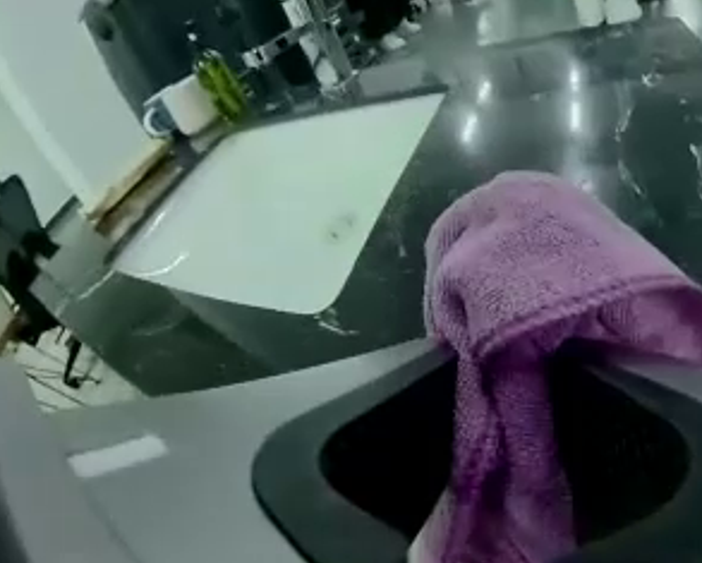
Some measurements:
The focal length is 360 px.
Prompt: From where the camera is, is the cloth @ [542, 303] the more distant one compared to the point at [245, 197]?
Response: no

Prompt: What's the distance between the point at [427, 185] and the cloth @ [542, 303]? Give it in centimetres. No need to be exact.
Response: It's about 20 cm.

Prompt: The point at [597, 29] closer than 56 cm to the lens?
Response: yes

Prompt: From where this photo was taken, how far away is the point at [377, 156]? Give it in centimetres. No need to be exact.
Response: I'd estimate 34 cm.

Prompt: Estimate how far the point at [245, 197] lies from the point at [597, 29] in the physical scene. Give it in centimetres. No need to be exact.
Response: Approximately 45 cm.

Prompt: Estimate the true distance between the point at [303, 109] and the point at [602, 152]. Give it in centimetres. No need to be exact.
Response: It comes to 47 cm.

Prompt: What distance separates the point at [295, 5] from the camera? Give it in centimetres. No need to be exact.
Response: It's roughly 44 cm from the lens.

